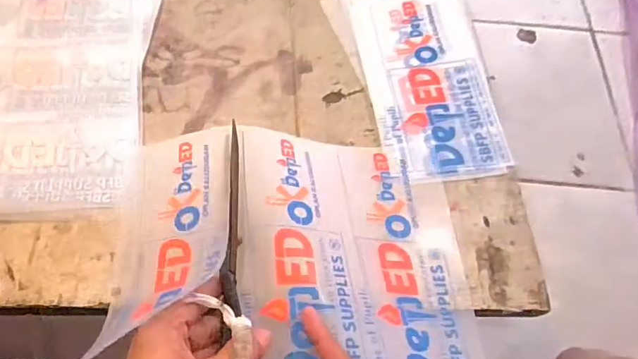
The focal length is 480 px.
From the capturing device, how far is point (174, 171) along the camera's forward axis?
17.28 inches

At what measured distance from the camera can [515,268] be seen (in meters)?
0.468

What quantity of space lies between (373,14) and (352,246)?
30.2 centimetres

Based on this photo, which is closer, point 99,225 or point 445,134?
point 99,225

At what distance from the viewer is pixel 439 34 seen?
579 millimetres

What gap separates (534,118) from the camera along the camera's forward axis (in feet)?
3.755

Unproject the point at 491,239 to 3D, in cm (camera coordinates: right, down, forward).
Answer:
(15.8, 5.7, 48.0)

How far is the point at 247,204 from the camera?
411 mm

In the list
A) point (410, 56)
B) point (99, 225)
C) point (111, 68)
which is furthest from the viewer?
point (410, 56)

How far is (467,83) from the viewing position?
1.801 feet

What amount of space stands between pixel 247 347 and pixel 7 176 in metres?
0.300

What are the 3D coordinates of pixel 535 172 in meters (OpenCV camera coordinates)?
(0.445, -0.014, 1.094)

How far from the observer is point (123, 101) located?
1.619 feet

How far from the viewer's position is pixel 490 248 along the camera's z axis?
0.476m

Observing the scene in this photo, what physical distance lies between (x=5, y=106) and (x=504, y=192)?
516mm

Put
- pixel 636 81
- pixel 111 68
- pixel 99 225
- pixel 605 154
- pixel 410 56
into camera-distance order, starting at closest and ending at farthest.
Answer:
pixel 99 225 < pixel 111 68 < pixel 410 56 < pixel 605 154 < pixel 636 81

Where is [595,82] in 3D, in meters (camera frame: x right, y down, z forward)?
(0.537, -0.190, 1.054)

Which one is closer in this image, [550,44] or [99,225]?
[99,225]

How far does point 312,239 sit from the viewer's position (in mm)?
411

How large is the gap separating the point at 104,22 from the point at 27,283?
0.314 meters

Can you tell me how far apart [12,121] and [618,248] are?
3.432 ft

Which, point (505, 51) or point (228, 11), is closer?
point (228, 11)

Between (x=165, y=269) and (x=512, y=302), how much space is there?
1.010 ft
